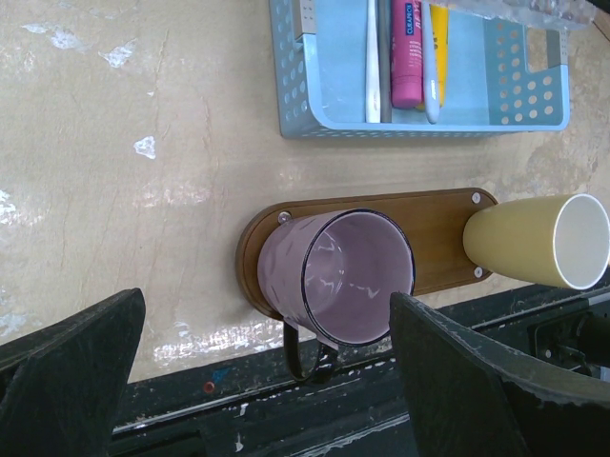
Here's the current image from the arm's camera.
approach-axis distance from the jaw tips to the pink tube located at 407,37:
31 cm
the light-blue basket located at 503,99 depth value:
45 cm
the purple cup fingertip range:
20 cm
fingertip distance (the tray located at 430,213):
30 cm
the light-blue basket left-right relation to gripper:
right
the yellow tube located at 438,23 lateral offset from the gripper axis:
16 cm right
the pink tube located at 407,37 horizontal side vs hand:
right
